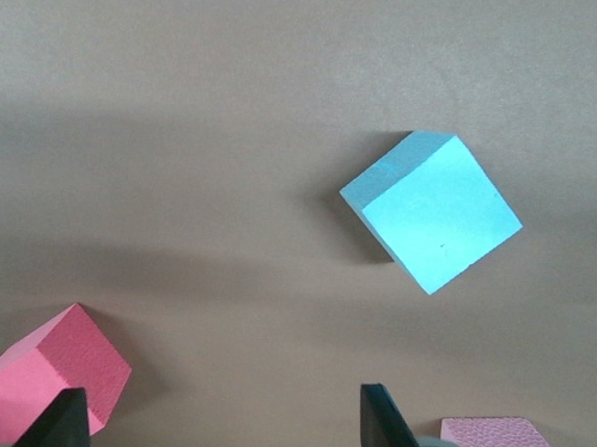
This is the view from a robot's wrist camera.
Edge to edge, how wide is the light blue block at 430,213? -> 6.1 cm
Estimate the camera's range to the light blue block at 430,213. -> 23.2 cm
